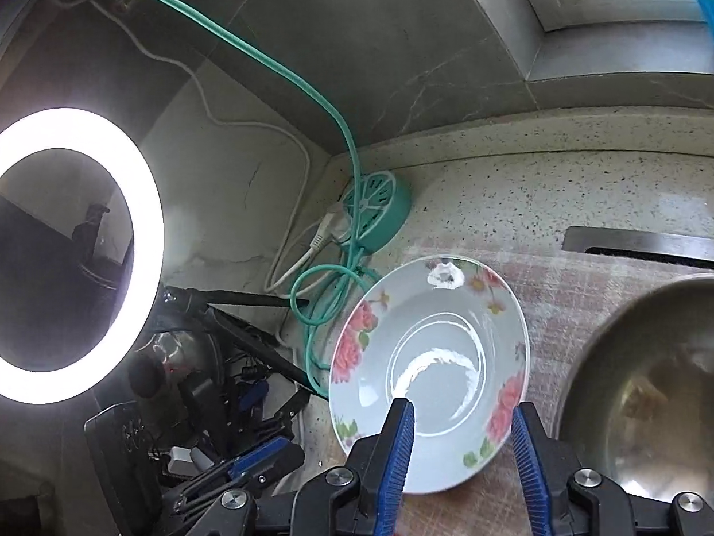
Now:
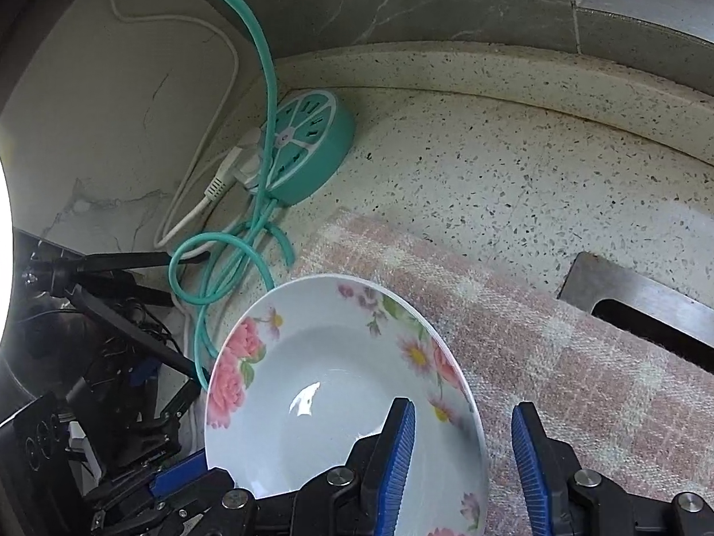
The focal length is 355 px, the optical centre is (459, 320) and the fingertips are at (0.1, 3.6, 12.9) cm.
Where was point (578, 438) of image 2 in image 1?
[585, 315]
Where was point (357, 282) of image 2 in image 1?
[437, 257]
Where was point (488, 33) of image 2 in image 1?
[483, 112]
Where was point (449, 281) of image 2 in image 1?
[490, 255]
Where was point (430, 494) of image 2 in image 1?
[497, 367]
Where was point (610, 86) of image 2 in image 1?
[561, 123]
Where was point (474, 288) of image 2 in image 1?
[505, 255]
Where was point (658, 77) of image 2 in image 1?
[585, 107]
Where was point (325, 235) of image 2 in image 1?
[408, 252]
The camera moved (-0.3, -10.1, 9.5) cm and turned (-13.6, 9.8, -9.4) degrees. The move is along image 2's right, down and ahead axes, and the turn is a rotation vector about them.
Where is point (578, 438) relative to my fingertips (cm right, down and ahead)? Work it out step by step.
In image 1: (585, 315)
Lens distortion: small
Without the rotation = (585, 315) rotated by (13.6, -9.8, 9.4) degrees = (528, 247)
Disparity in y = 247 - 438 = -191 px
Pixels from centre = 247 - 320 = -73 px
Depth = (focal length * move down - pixels from centre * move ahead) / disparity = (355 * (-10.1) - (-73) * 9.5) / (-191) = (-3585.5 - (-693.5)) / (-191) = -2892 / (-191) = 15.1 cm
Right of the camera: about 5.5 cm
Down from the camera: about 5.5 cm
Offset = (right, down, depth) - fingertips = (5.5, 5.5, 15.1) - (0.1, 3.6, 12.9) = (5.4, 1.9, 2.2) cm
Would closing now pinch that exact spot? no
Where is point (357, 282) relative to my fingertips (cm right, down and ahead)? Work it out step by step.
In image 1: (437, 257)
Lens distortion: small
Without the rotation = (437, 257) rotated by (13.6, -9.8, 9.4) degrees = (390, 153)
Disparity in y = 153 - 282 = -129 px
Pixels from centre = 153 - 320 = -167 px
Depth = (focal length * move down - pixels from centre * move ahead) / disparity = (355 * (-10.1) - (-167) * 9.5) / (-129) = (-3585.5 - (-1586.5)) / (-129) = -1999 / (-129) = 15.5 cm
Right of the camera: about -4.6 cm
Down from the camera: about -1.7 cm
Offset = (right, down, depth) - fingertips = (-4.6, -1.7, 15.5) - (0.1, 3.6, 12.9) = (-4.7, -5.3, 2.6) cm
Would closing now pinch that exact spot? no
